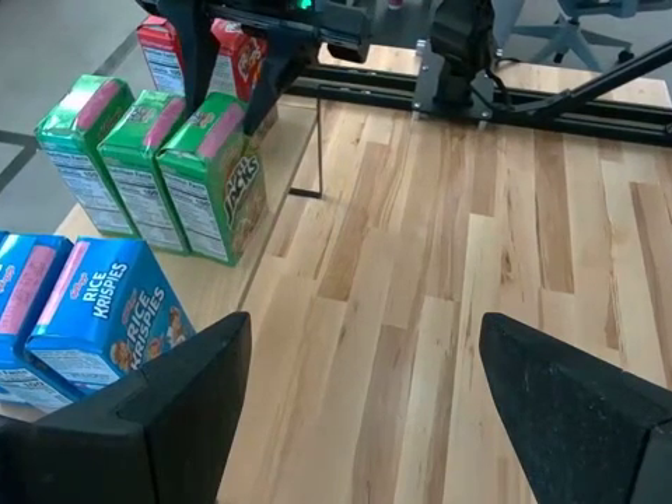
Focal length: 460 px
If the blue cereal box at 114,319 were slid sideways to the farther side edge of the photo, which edge would it reach, right or left?
[a] right
[b] left
-> [a]
Would someone who claims the blue cereal box at 114,319 lies left of the image centre be mistaken?
[a] no
[b] yes
-> [a]
